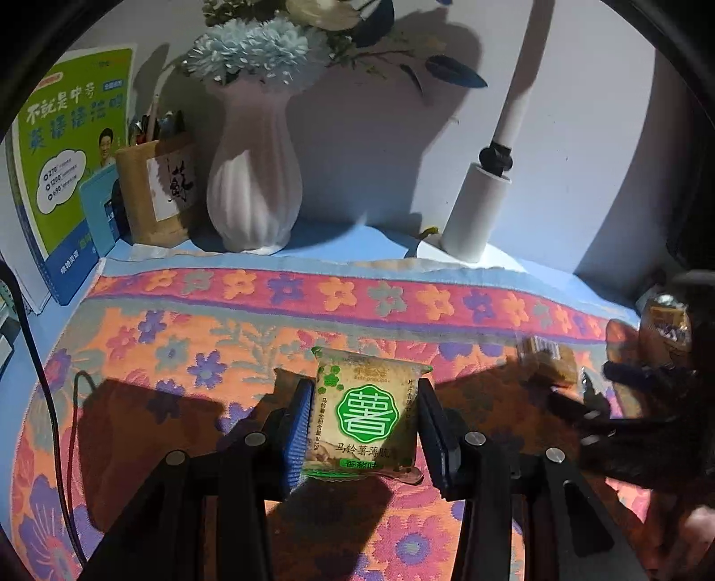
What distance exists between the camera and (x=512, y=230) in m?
0.323

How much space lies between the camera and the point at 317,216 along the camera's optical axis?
1.049ft

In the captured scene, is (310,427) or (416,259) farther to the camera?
(416,259)

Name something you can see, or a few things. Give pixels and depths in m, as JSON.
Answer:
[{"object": "flowered cloth", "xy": [224, 331], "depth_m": 0.168}]

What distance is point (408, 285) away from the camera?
0.700 feet

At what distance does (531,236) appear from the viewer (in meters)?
0.327

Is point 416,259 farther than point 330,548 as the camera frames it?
Yes

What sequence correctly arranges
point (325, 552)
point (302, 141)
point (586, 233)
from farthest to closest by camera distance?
point (586, 233) > point (302, 141) > point (325, 552)

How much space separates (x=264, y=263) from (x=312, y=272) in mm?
42

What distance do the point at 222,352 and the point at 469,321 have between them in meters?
0.178

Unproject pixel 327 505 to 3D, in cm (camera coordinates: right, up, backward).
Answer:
(-1.6, -9.4, -11.2)

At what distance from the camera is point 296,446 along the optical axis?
0.267 feet

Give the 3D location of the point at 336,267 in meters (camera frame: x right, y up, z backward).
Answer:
(-0.019, 0.039, -0.222)

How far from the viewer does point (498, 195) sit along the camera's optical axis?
221 mm

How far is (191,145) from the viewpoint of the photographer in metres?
0.207

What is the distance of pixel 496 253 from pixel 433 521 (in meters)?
0.296

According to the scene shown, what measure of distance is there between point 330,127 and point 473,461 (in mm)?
303

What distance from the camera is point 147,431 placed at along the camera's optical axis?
0.362ft
